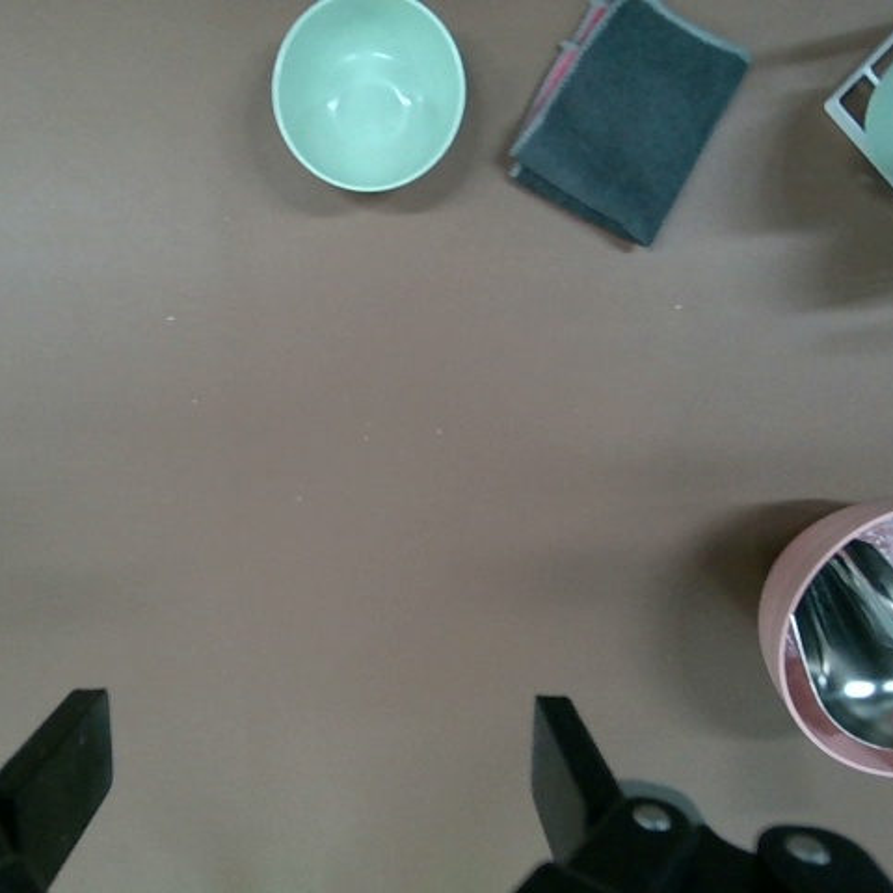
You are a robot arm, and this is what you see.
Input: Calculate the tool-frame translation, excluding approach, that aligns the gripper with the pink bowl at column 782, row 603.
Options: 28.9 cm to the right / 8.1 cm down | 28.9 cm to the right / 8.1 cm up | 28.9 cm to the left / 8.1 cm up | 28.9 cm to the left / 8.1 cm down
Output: 28.9 cm to the right / 8.1 cm down
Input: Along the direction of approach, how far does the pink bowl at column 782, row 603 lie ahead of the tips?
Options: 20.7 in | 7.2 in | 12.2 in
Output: 12.2 in
